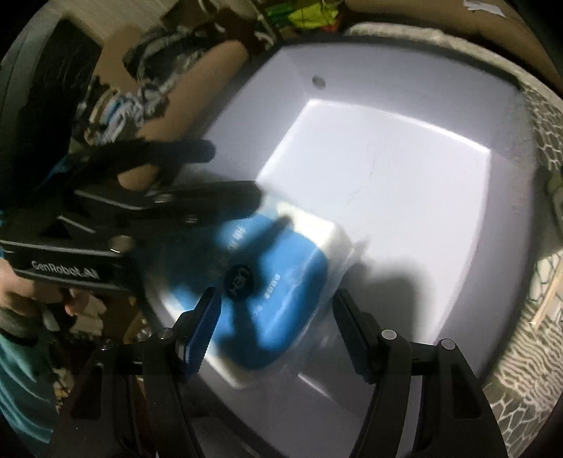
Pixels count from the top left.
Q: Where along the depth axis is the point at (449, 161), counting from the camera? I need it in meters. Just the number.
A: 0.175
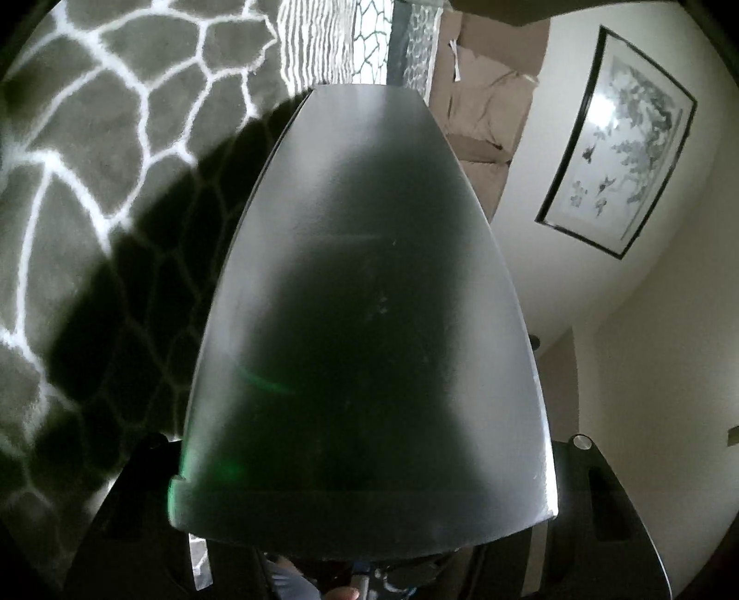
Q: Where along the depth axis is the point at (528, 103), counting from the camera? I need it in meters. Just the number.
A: 1.138
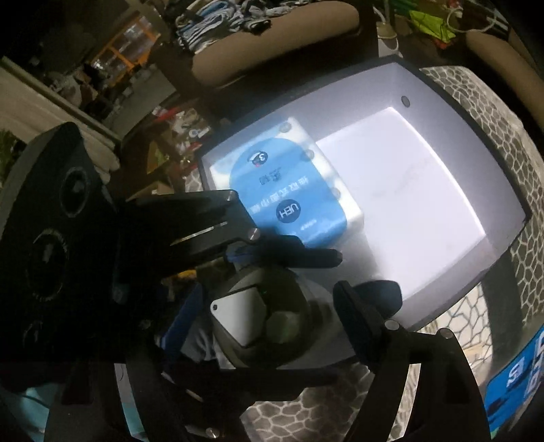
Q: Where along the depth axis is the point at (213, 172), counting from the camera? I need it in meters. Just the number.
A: 0.259
